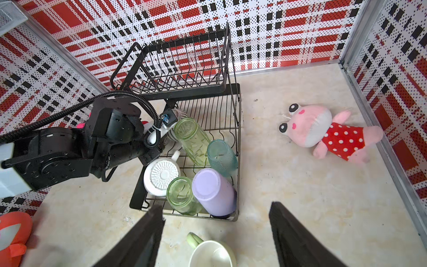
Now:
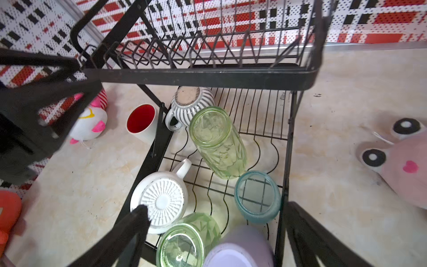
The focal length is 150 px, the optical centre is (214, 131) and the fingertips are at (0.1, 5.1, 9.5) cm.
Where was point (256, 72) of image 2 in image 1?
[203, 87]
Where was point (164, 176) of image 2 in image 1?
[163, 159]
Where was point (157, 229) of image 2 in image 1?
[163, 191]
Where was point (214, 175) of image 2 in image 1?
[196, 164]
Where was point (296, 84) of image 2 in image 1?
[217, 90]
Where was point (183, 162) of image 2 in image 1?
[174, 152]
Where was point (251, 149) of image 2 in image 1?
[218, 138]
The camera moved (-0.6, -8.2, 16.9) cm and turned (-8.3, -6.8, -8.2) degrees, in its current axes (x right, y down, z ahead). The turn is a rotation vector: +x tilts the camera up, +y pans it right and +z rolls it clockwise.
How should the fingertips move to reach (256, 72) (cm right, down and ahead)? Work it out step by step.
Same point in image 1: (203, 87)
Lens distortion: small, but non-square pixels can throw off triangulation
Depth by eye ≈ 11.6 cm
Right of the camera ≈ 3.3 cm
Down from the camera ≈ -4.2 cm
From the fingertips = (right, down, depth) − fingertips = (3.3, -4.2, 11.6) − (0.1, 5.1, 9.5) = (3.2, -9.3, 2.1) cm
Between the fingers? no
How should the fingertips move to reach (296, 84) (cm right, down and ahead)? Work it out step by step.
Same point in image 1: (217, 90)
Lens distortion: small
With the camera's turn undone = (217, 90) rotated by (8.3, 6.8, 8.2) degrees = (243, 67)
Disparity in x = 243 − 296 = -53 px
Pixels from centre = 243 − 214 = 29 px
Depth = (focal length × move right − pixels from centre × move ahead) / disparity = (150 × (-0.6) − 29 × 16.9) / (-53) = (-90 − 490.1) / (-53) = -580.1 / (-53) = 10.9 cm
Right of the camera ≈ 5.9 cm
Down from the camera ≈ -3.2 cm
From the fingertips = (right, down, depth) − fingertips = (5.9, -3.2, 10.9) − (0.1, 5.1, 9.5) = (5.8, -8.3, 1.4) cm
Between the fingers? no
